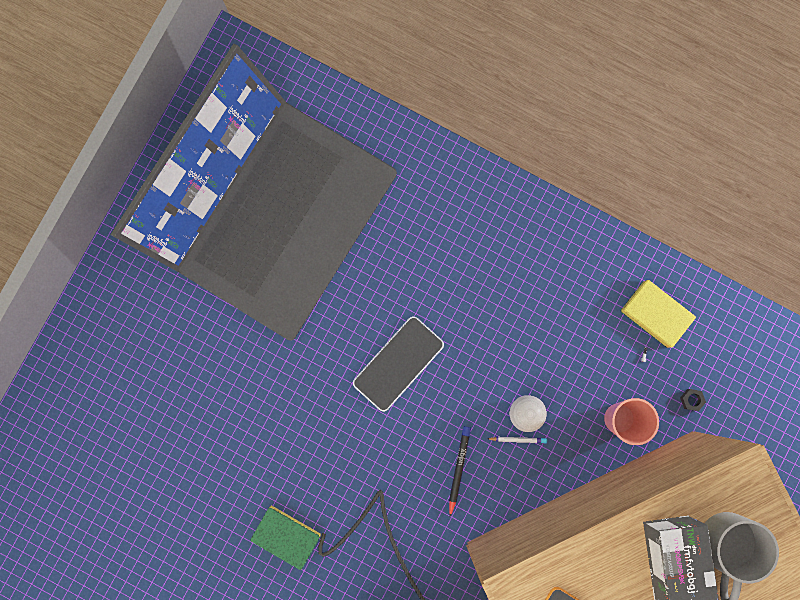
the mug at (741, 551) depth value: 1.27 metres
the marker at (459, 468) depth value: 1.56 metres
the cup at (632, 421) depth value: 1.58 metres
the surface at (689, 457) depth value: 1.41 metres
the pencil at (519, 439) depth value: 1.57 metres
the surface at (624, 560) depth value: 1.28 metres
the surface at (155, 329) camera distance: 1.59 metres
